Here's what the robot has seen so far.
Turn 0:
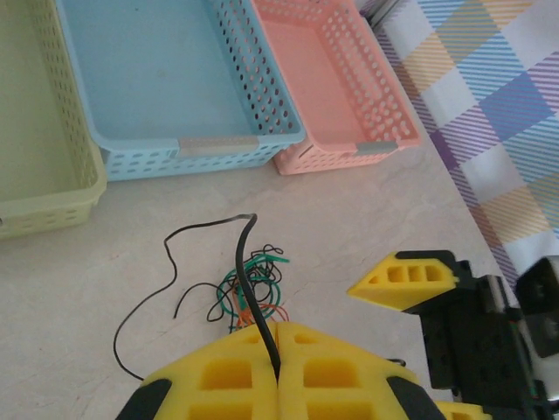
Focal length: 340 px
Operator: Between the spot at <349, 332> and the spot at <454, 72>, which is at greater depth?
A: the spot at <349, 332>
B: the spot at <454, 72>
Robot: B
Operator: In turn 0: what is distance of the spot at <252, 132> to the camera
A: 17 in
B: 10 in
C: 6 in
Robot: A
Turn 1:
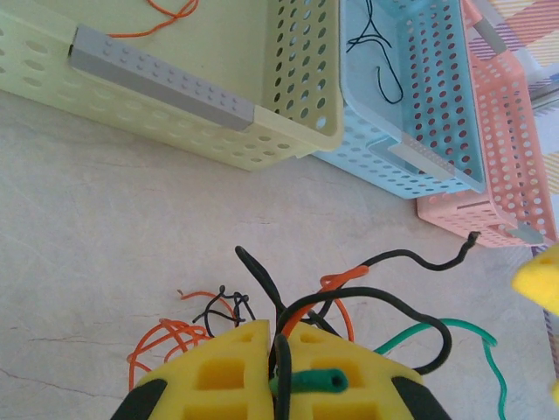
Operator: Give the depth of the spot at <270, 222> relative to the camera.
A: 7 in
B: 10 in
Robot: B
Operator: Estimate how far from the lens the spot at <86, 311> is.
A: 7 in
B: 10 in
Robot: A
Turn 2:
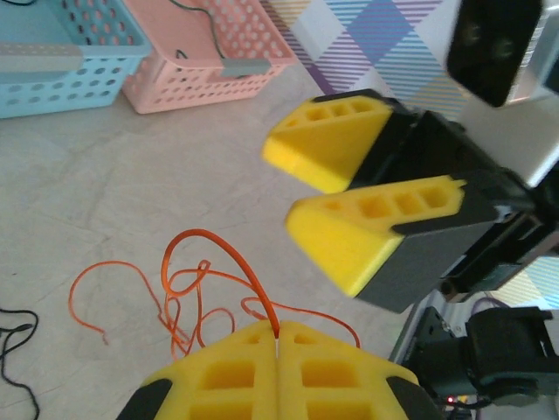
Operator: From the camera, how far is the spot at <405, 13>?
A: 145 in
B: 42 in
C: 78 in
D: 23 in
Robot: D
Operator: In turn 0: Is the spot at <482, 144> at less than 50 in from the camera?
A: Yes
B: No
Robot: A
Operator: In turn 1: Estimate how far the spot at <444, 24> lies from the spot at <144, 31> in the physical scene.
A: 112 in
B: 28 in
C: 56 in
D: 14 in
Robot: D
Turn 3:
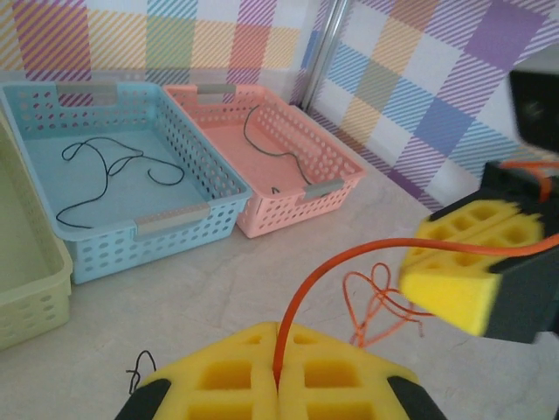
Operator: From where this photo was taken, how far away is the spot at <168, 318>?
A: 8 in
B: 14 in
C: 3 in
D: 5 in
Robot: B
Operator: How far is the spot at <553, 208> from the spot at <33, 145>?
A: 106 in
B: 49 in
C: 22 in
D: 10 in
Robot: C
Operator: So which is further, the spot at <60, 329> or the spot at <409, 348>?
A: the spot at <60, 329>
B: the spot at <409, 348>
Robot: B
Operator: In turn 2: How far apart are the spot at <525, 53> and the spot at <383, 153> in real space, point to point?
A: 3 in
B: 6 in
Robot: A
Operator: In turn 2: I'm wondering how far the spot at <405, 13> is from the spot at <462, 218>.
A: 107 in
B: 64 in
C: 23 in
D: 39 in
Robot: C
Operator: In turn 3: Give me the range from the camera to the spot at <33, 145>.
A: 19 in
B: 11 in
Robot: A
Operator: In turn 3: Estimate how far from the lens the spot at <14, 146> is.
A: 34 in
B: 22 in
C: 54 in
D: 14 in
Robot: D
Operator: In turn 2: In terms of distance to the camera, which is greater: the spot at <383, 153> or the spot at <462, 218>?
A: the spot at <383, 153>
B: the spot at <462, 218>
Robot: A
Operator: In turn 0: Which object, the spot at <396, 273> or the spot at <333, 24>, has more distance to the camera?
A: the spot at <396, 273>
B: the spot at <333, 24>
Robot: B
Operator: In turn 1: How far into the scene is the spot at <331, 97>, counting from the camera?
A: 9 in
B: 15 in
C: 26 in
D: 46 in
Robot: A
